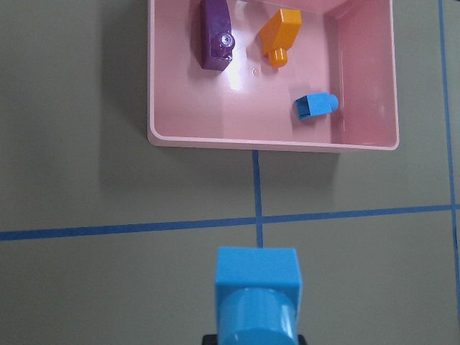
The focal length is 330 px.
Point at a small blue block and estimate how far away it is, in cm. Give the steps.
Location: (315, 104)
Edge pixels: (296, 109), (337, 99)
Size in pixels = √((337 − 296)² + (109 − 99)²) = 42 px
Actual size ≈ 6.1 cm
Depth = focal length × actual size ÷ size in pixels = 330 × 6.1 ÷ 42 = 47.9 cm
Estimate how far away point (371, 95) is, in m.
0.479
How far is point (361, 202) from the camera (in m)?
0.537
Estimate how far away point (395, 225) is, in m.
0.559
